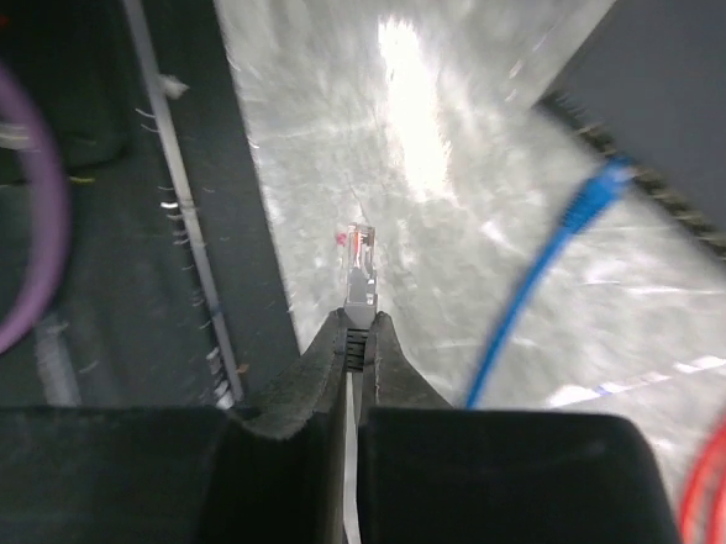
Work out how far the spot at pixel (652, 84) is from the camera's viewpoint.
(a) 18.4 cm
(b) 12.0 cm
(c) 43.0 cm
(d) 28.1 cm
a
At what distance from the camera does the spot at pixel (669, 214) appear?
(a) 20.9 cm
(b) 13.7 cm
a
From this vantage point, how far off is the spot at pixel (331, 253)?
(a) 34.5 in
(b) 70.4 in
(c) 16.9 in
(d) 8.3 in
d
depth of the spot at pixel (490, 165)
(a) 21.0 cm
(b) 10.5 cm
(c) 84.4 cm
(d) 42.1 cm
a
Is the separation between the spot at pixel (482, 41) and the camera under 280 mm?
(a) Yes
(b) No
a
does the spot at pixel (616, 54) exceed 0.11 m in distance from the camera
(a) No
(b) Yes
b
